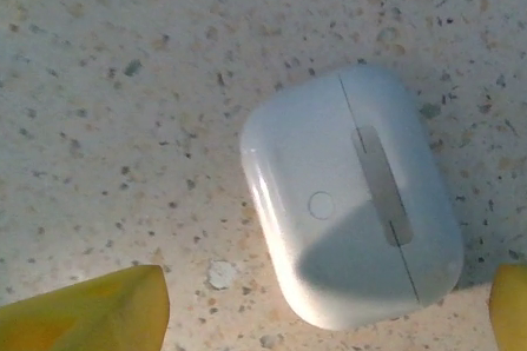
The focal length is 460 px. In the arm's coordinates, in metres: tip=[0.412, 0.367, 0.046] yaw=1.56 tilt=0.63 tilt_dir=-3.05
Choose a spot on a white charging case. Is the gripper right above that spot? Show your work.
White charging case: at (347, 185)
Where the gripper would land: (330, 280)
Offset right in the image: about 0.004 m
Offset up in the image: about 0.020 m
Image right, in the arm's axes = (cos(yaw), sin(yaw)) = (cos(1.56), sin(1.56)) = (0.011, 1.000)
Image up, in the arm's axes = (-sin(yaw), cos(yaw)) = (-1.000, 0.011)
Move = offset right * image right + offset up * image up = 0.004 * (0.011, 1.000) + 0.020 * (-1.000, 0.011) = (-0.020, 0.004) m
New position = tip + move = (0.412, 0.367) + (-0.020, 0.004) = (0.392, 0.371) m
Distance to move = sqrt((-0.020)^2 + 0.004^2) = 0.02040 m
Lined up (within 0.02 m)? 0.02040 >= 0.02, so no
